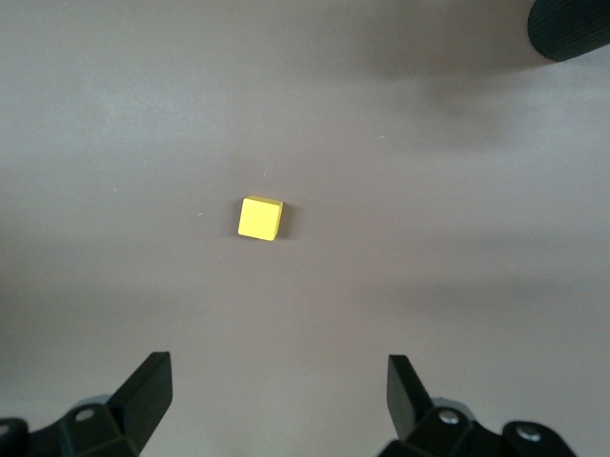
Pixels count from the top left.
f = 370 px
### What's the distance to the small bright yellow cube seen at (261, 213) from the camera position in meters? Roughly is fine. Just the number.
0.49

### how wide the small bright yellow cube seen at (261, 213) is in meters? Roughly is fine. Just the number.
0.05

